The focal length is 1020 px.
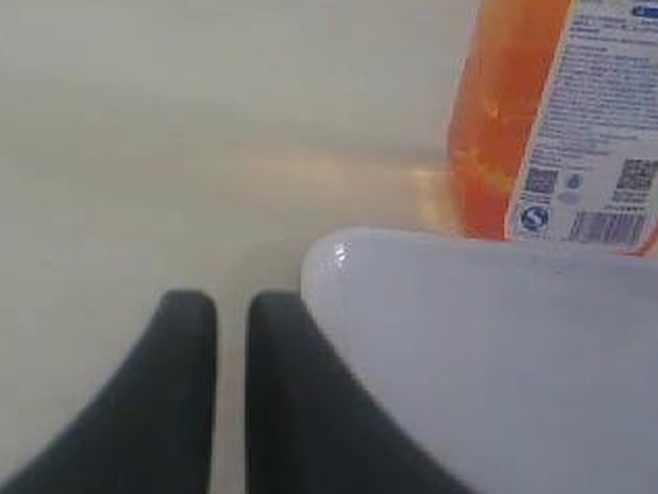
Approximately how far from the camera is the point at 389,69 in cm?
58.4

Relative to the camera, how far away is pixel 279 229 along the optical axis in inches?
17.78

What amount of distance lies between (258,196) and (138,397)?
0.381 metres

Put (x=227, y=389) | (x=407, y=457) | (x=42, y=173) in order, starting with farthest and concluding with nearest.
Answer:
1. (x=42, y=173)
2. (x=227, y=389)
3. (x=407, y=457)

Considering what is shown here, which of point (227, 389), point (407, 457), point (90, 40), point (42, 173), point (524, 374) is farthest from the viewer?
point (90, 40)

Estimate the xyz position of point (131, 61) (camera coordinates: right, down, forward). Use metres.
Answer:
(-0.109, -0.102, 0.551)

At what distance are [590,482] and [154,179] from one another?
224 millimetres

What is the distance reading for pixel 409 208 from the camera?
1.565 feet

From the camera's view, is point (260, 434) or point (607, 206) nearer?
point (260, 434)

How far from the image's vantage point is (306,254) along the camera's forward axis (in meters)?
0.441

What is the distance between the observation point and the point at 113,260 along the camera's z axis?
41.8cm

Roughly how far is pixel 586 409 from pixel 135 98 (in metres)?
0.268

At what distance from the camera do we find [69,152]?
0.474 m

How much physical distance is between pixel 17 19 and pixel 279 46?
0.503 feet

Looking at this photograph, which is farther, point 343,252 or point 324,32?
point 324,32

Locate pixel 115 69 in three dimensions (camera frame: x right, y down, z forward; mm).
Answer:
(-116, -96, 542)

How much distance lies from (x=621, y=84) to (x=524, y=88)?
0.034 metres

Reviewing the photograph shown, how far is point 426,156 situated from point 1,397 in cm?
24.8

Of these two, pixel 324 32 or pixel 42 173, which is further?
pixel 324 32

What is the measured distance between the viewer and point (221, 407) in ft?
0.404

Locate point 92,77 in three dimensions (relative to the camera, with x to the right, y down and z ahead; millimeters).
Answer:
(-126, -90, 531)

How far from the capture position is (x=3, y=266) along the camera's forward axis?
406 mm

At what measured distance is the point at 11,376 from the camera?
0.363 metres
